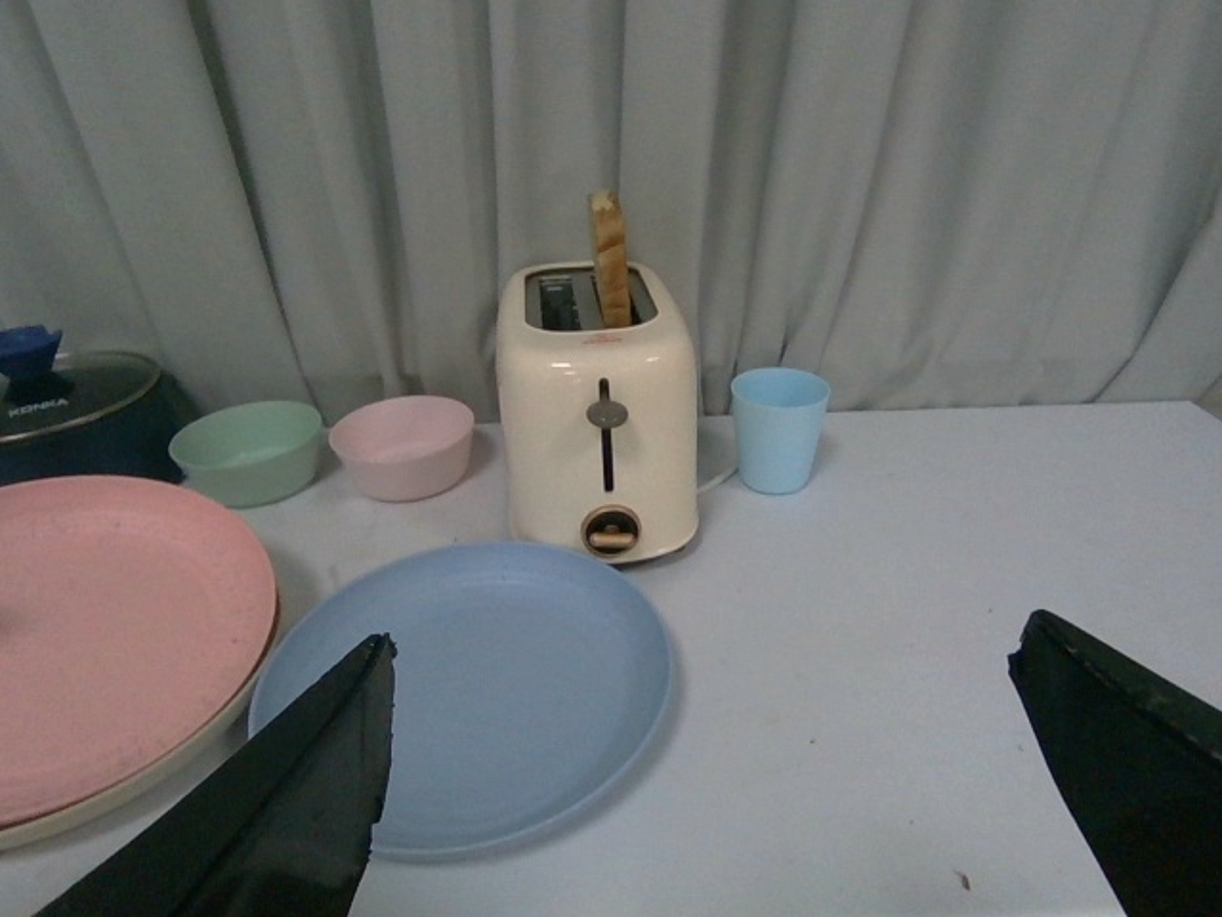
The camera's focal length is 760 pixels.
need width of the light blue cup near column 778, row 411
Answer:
66 mm
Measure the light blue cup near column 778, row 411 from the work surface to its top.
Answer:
80 mm
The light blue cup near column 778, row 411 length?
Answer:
110 mm
